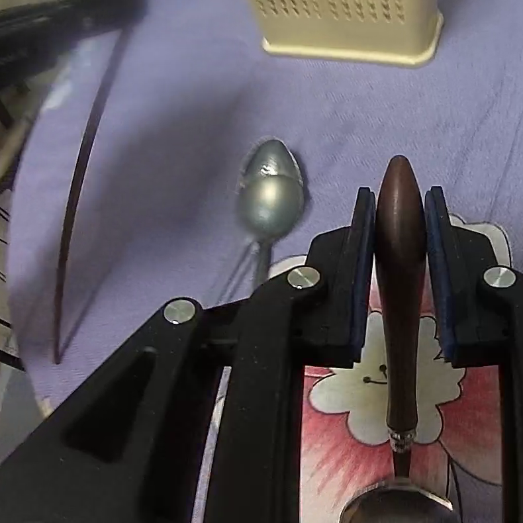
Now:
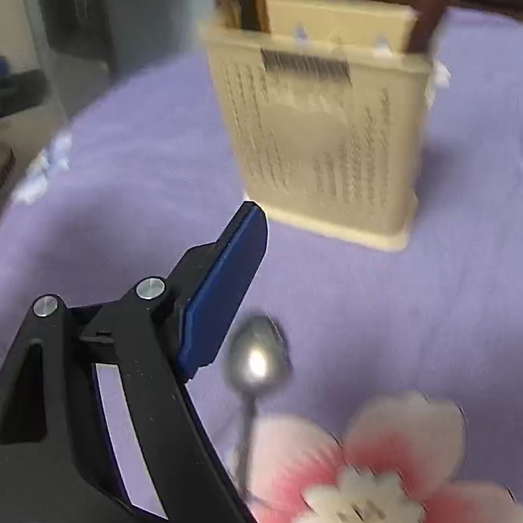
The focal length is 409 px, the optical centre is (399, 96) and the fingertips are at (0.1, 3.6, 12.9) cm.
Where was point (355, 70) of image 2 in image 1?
out of view
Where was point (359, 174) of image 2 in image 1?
out of view
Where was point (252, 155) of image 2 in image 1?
out of view
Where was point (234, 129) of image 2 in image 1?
out of view
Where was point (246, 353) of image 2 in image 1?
[259, 186]
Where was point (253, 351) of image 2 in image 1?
[266, 182]
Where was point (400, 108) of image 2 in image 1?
out of view
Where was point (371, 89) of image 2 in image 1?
out of view
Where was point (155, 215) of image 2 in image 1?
[176, 79]
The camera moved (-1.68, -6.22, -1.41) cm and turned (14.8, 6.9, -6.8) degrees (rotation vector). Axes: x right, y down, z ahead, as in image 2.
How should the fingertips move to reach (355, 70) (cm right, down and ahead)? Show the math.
In image 1: out of view, so can't triangulate
Estimated depth: about 20.9 cm
Right of the camera = (x - centre x) * depth / focal length = (355 - 399) * 20.9 / 409 = -2.2 cm
Down from the camera = (y - centre y) * depth / focal length = (70 - 96) * 20.9 / 409 = -1.3 cm
Offset = (right, down, depth) - fingertips = (-2.2, -1.3, 20.9) - (0.1, 3.6, 12.9) = (-2.3, -4.9, 8.0) cm
Between the fingers? no
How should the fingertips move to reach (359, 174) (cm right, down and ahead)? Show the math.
In image 1: out of view, so can't triangulate
Estimated depth: about 25.0 cm
Right of the camera = (x - centre x) * depth / focal length = (359 - 399) * 25.0 / 409 = -2.4 cm
Down from the camera = (y - centre y) * depth / focal length = (174 - 96) * 25.0 / 409 = 4.8 cm
Offset = (right, down, depth) - fingertips = (-2.4, 4.8, 25.0) - (0.1, 3.6, 12.9) = (-2.5, 1.2, 12.1) cm
Between the fingers? no
